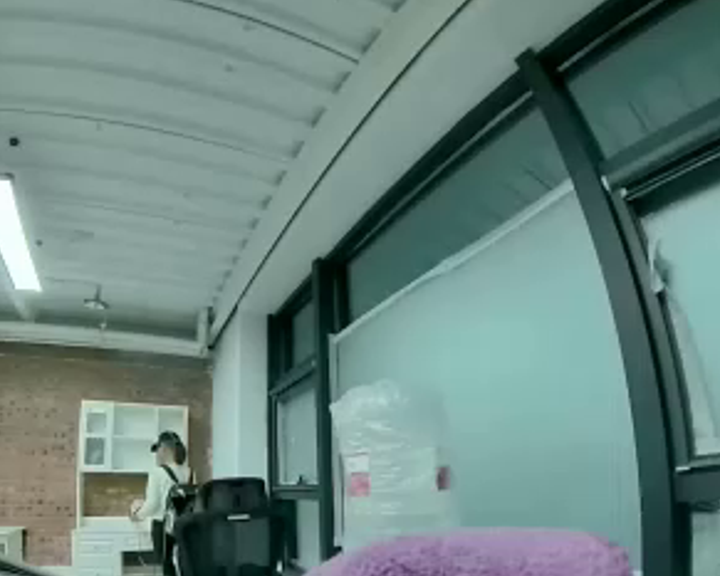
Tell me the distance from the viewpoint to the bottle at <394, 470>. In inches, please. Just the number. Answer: 27.9
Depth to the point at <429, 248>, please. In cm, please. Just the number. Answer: 186.3
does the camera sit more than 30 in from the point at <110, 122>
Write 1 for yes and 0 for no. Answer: 1
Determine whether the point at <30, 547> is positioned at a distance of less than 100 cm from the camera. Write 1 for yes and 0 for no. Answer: 0
